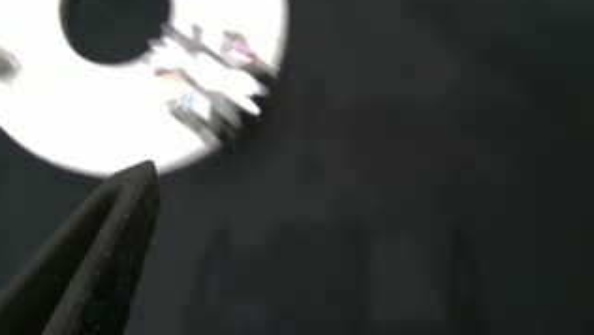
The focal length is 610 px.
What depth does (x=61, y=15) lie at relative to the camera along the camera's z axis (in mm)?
273

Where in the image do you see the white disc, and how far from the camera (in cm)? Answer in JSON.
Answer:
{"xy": [25, 57], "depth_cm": 26.8}

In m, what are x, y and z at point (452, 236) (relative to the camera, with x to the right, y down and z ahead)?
(0.068, 0.030, 0.263)

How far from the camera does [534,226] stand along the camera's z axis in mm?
262

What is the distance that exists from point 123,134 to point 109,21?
5.1 centimetres

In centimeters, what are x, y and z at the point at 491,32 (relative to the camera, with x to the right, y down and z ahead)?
(8.7, -6.0, 27.0)

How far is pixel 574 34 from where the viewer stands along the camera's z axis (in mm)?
269

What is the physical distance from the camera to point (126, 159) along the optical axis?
262mm

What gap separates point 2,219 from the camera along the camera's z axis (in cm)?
26.8

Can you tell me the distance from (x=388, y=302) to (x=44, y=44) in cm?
18.4

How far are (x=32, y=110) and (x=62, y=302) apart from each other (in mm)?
198

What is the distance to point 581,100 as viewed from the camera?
266mm

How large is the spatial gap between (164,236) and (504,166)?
152mm

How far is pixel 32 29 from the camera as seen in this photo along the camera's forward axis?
0.884 feet

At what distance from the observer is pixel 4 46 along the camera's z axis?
268mm
